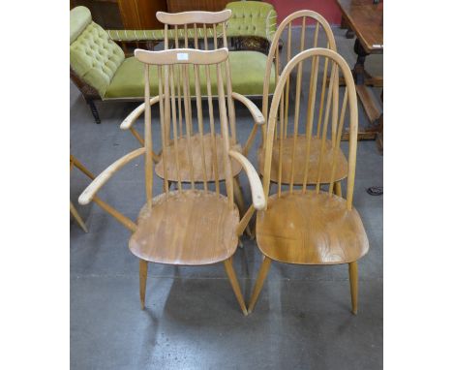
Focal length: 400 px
Tell me how wide the chair with armrest seen at [186, 205] is. Tell me briefly. Best guess: 0.67 m.
So how far away from us is the wooden chair seen at [313, 207] in this picture? Tell me briefly. The wooden chair seen at [313, 207] sits about 1.56 m away.
How distant is the chair with armrest seen at [186, 205] from the wooden chair seen at [313, 207]? Tell me briefly. That's roughly 0.51 m.
